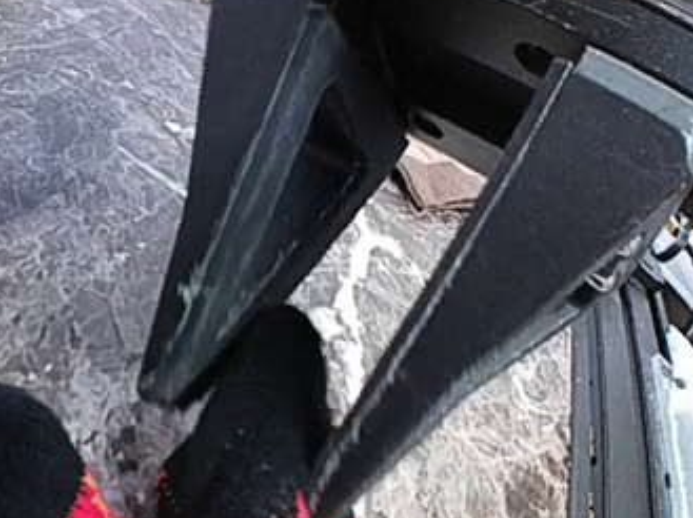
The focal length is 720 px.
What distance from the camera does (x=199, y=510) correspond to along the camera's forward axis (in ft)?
0.331

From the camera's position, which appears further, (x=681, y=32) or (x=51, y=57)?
(x=51, y=57)

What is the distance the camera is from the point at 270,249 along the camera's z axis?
0.128m

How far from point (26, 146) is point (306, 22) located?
11.9 cm

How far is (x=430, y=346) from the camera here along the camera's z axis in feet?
0.318

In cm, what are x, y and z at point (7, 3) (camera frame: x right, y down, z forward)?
(-12.4, -10.1, 24.2)

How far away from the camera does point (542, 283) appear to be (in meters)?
0.090

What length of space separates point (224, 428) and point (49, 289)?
6.7 centimetres

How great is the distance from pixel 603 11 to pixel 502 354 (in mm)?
48

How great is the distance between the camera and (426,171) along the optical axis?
326 mm

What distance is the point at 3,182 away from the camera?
0.170m

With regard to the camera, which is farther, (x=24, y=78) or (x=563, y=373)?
(x=563, y=373)

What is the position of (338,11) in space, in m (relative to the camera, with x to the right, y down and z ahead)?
(0.000, -0.038, 0.107)

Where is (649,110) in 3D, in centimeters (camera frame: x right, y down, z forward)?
(3.8, -1.9, 8.5)

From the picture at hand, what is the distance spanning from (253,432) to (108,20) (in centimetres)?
22.4

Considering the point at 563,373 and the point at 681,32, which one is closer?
the point at 681,32

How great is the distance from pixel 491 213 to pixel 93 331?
0.323 ft

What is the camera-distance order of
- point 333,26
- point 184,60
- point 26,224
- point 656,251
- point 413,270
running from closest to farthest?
1. point 333,26
2. point 26,224
3. point 413,270
4. point 184,60
5. point 656,251

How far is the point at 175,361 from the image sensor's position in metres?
0.113

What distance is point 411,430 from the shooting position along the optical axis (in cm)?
9.9

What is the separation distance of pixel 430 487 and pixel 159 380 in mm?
96

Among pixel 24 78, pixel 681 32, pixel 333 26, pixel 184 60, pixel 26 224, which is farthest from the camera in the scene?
pixel 184 60

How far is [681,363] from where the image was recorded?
38.0 centimetres
